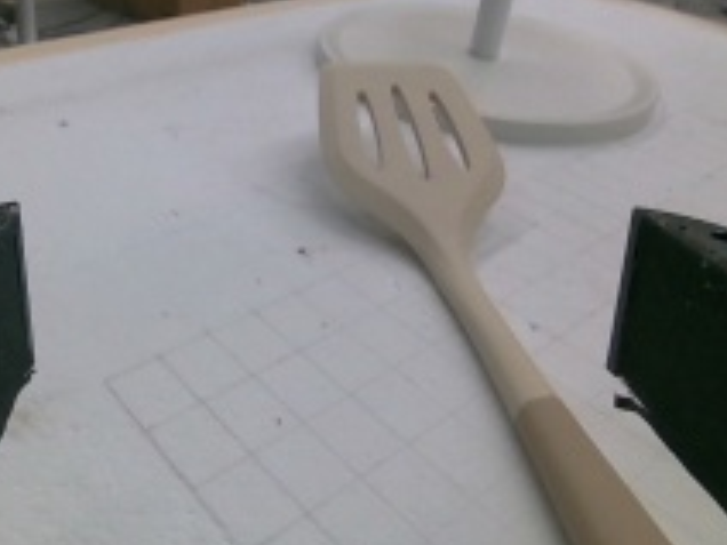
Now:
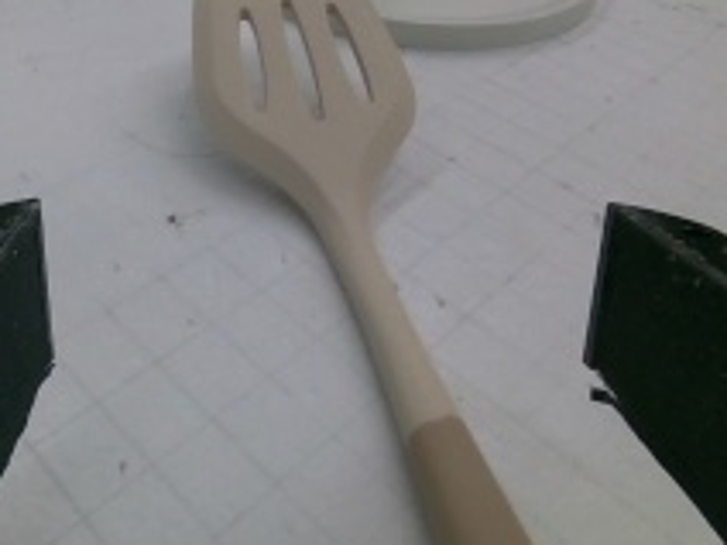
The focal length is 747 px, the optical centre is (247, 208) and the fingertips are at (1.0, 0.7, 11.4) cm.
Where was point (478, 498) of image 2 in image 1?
[582, 455]
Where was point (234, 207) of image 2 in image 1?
[353, 246]
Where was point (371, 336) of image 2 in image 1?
[479, 342]
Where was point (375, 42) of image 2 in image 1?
[470, 124]
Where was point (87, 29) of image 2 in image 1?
[215, 110]
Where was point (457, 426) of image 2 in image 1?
[559, 404]
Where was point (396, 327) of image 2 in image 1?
[500, 334]
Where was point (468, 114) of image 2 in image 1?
[546, 192]
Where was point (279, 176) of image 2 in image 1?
[393, 221]
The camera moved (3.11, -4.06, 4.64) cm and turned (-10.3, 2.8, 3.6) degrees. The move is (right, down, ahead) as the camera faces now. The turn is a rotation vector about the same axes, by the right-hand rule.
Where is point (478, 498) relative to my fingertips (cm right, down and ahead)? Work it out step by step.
Match in image 1: (582, 455)
Lens distortion: small
With the camera's turn undone = (582, 455) rotated by (10.3, -2.8, -3.6) degrees = (537, 291)
Shift in y = 291 - 498 = -207 px
Pixels from centre = 291 - 208 = 83 px
Depth = (focal length * move down - pixels from centre * move ahead) / shift = (747 * (-4.06) - 83 * 4.64) / (-207) = (-3032.82 - 385.12) / (-207) = -3417.94 / (-207) = 16.5 cm
Right of the camera = (x - centre x) * depth / focal length = (478 - 247) * 16.5 / 747 = 5.1 cm
Down from the camera = (y - centre y) * depth / focal length = (498 - 208) * 16.5 / 747 = 6.4 cm
From the fingertips = (right, down, depth) - fingertips = (5.1, 6.4, 16.5) - (1.0, 0.7, 11.4) = (4.1, 5.7, 5.1) cm
Is that point where the fingertips would close? no
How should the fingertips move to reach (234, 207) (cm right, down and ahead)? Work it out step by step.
Match in image 1: (353, 246)
Lens distortion: small
With the camera's turn undone = (353, 246) rotated by (10.3, -2.8, -3.6) degrees = (315, 106)
Shift in y = 106 - 207 = -101 px
Pixels from centre = 106 - 208 = -102 px
Depth = (focal length * move down - pixels from centre * move ahead) / shift = (747 * (-4.06) - (-102) * 4.64) / (-101) = (-3032.82 - (-473.28)) / (-101) = -2559.54 / (-101) = 25.3 cm
Right of the camera = (x - centre x) * depth / focal length = (234 - 247) * 25.3 / 747 = -0.4 cm
Down from the camera = (y - centre y) * depth / focal length = (207 - 208) * 25.3 / 747 = 0.0 cm
From the fingertips = (right, down, depth) - fingertips = (-0.4, 0.0, 25.3) - (1.0, 0.7, 11.4) = (-1.4, -0.7, 13.9) cm
Is that point where the fingertips would close? no
